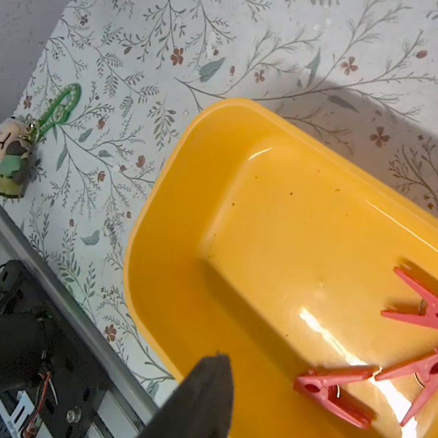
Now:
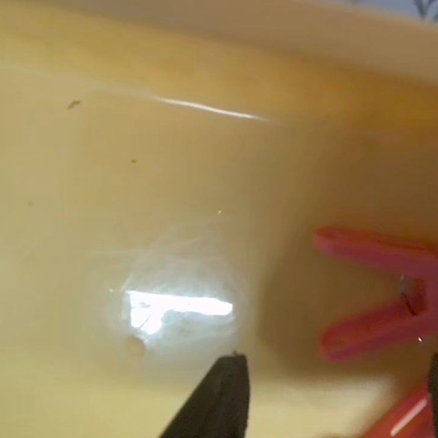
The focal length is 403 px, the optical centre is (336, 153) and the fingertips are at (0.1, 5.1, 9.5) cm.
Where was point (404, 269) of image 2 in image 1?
[422, 295]
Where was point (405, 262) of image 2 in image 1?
[423, 293]
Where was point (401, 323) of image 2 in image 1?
[414, 316]
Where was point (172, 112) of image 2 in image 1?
[364, 205]
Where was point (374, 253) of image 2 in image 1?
[413, 284]
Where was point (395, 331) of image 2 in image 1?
[410, 319]
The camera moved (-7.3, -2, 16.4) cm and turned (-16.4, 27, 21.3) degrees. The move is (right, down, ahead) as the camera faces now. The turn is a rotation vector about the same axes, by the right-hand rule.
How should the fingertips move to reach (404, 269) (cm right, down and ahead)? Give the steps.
Same point in image 1: (422, 295)
Lens distortion: small
With the camera's turn undone = (422, 295) rotated by (16.4, -27, -21.3) degrees = (255, 171)
Shift in x = 255 − 404 = -149 px
Pixels from centre = 255 − 336 = -81 px
Depth = (focal length × move right − pixels from centre × move ahead) / shift = (403 × (-7.3) − (-81) × 16.4) / (-149) = (-2941.9 − (-1328.4)) / (-149) = -1613.5 / (-149) = 10.8 cm
Right of the camera ≈ 1.8 cm
Down from the camera ≈ 2.9 cm
Offset = (right, down, depth) − fingertips = (1.8, 2.9, 10.8) − (0.1, 5.1, 9.5) = (1.7, -2.2, 1.3) cm
Is that point where the fingertips would close? no
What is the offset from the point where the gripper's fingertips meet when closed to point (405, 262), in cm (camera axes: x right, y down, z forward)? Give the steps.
Same point in image 1: (423, 293)
Lens distortion: small
With the camera's turn undone = (423, 293) rotated by (16.4, -27, -21.3) degrees = (255, 169)
Shift in x = 255 − 405 = -150 px
Pixels from centre = 255 − 336 = -81 px
Depth = (focal length × move right − pixels from centre × move ahead) / shift = (403 × (-7.3) − (-81) × 16.4) / (-150) = (-2941.9 − (-1328.4)) / (-150) = -1613.5 / (-150) = 10.8 cm
Right of the camera ≈ 1.8 cm
Down from the camera ≈ 2.7 cm
Offset = (right, down, depth) − fingertips = (1.8, 2.7, 10.8) − (0.1, 5.1, 9.5) = (1.7, -2.4, 1.3) cm
Is that point where the fingertips would close? no
